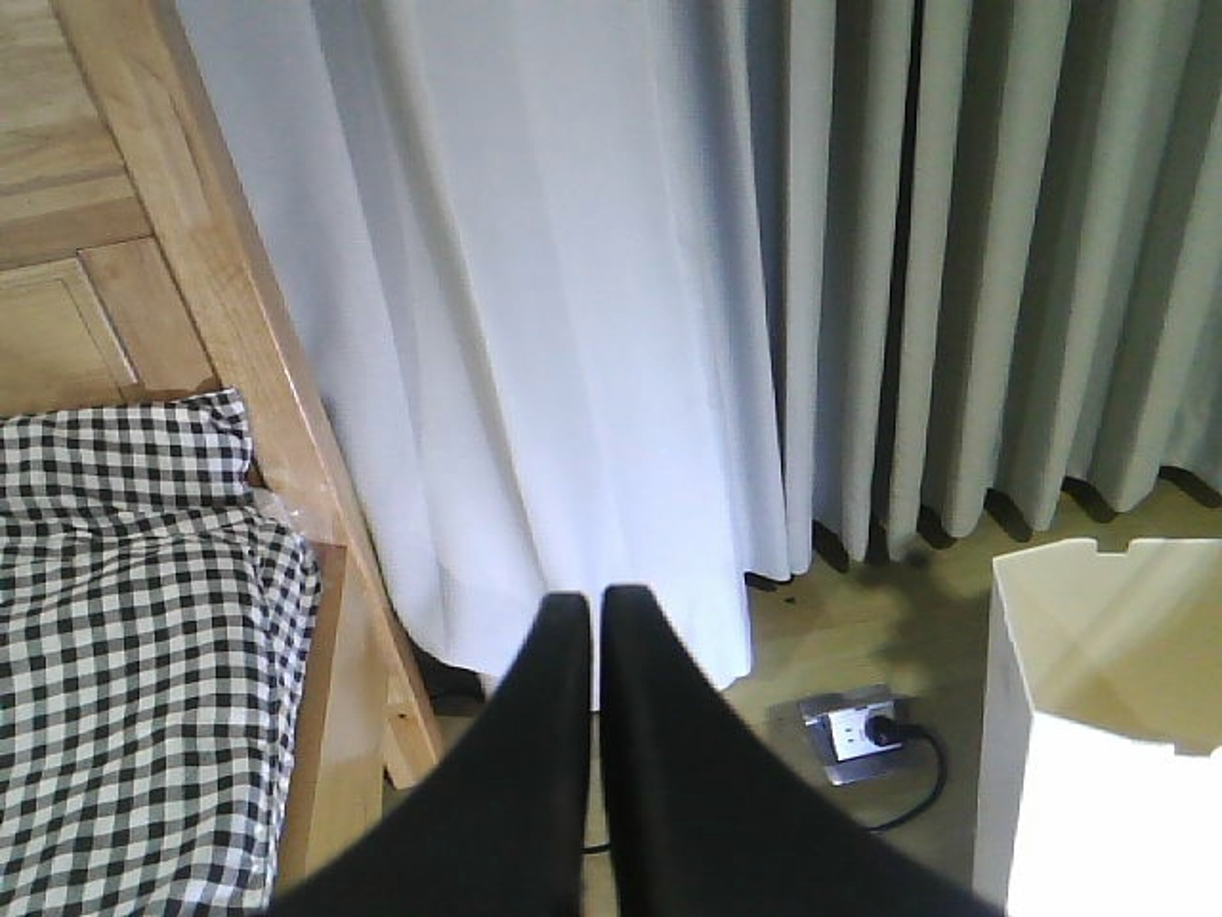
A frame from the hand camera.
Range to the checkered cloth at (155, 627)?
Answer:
About 699 mm
